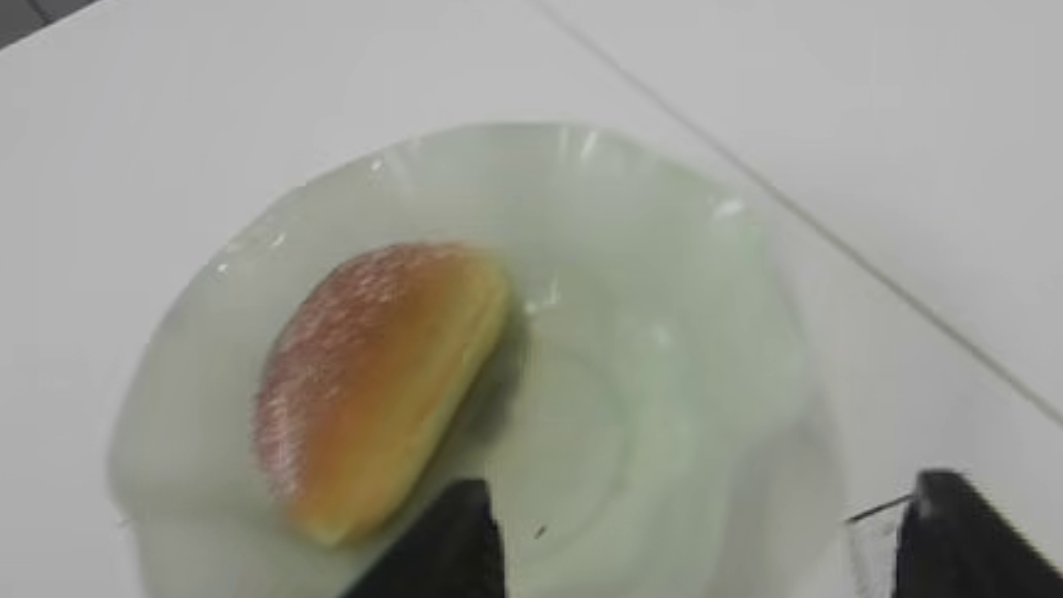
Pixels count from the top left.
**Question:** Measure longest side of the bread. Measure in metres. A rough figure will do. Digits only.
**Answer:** 0.10

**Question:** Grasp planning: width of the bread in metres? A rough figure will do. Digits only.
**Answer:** 0.06

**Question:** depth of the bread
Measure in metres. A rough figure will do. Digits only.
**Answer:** 0.37

